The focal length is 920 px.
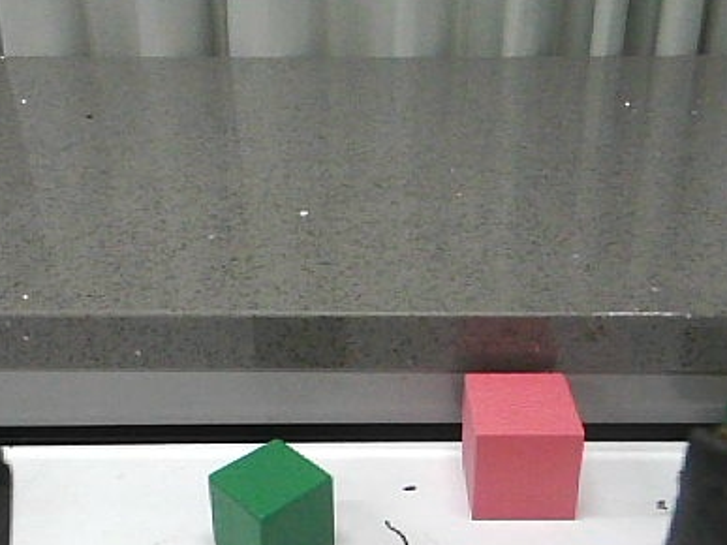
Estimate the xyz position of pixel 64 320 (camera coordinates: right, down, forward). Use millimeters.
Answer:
(-178, 29, 551)

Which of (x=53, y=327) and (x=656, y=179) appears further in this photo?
(x=656, y=179)

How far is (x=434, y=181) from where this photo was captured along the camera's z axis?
736mm

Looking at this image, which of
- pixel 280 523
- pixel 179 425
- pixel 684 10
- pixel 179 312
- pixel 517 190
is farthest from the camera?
pixel 684 10

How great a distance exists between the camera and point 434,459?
57.3 centimetres

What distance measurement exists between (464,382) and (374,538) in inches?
4.09

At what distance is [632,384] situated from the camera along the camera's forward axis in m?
0.570

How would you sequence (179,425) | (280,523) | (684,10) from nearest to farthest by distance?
(280,523) → (179,425) → (684,10)

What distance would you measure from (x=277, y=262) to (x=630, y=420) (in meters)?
0.248

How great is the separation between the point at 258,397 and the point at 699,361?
27.1 centimetres

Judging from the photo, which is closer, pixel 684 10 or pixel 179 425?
pixel 179 425

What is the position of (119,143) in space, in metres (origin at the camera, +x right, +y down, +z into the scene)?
(-0.217, -0.114, 0.819)

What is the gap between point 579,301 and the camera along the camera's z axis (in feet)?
1.828

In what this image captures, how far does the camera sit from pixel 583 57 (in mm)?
1088

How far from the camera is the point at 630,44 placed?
1111mm

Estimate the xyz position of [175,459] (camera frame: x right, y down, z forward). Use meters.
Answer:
(-0.117, 0.116, 0.574)

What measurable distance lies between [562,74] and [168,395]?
63.2 cm

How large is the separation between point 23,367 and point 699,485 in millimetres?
536

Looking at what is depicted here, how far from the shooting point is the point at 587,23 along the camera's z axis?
1096 millimetres

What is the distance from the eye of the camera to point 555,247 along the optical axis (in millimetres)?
626

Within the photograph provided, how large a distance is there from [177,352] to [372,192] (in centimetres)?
22.3

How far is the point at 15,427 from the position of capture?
59.2cm
